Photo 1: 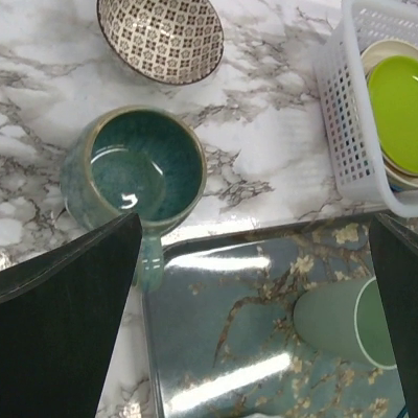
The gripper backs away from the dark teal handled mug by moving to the right.
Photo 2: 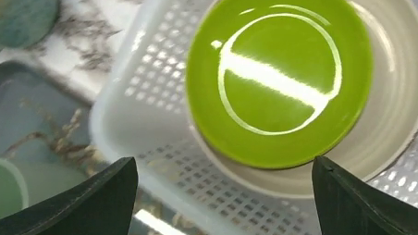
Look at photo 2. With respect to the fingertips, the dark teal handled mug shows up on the left side of the frame.
